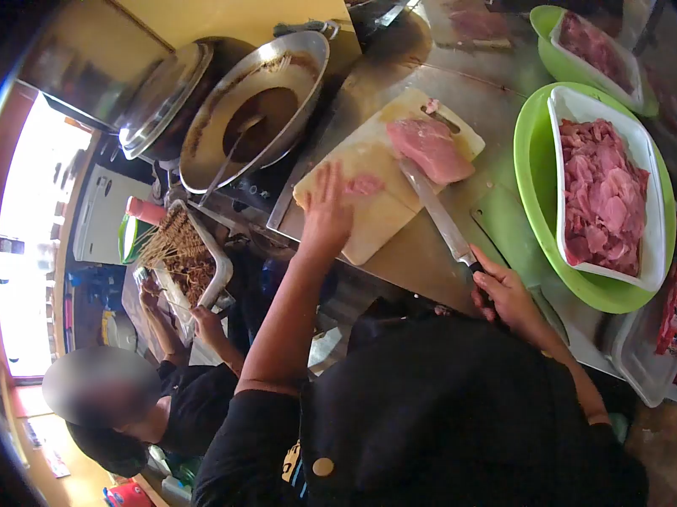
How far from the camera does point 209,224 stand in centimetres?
77.1

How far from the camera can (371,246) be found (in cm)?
42.4

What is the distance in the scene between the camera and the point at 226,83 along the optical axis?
1.936ft

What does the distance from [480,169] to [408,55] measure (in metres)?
0.332

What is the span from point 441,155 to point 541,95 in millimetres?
208

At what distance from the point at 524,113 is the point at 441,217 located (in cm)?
20.9

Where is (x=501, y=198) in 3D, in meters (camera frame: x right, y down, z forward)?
(0.291, -0.104, 0.397)

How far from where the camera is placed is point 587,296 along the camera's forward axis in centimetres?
21.0

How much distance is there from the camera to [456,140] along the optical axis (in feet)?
1.285

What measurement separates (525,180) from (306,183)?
34.4 centimetres

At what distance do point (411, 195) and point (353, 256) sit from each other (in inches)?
5.54

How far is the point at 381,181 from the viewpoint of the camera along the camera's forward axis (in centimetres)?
42.7

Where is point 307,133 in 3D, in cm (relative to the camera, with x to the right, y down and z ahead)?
(-8.0, -29.0, 58.0)

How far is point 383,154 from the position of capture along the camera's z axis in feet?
1.419

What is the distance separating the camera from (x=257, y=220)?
70.1 centimetres

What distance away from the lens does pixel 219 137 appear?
61.7 cm

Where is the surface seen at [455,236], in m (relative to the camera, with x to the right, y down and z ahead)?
(0.170, -0.027, 0.354)
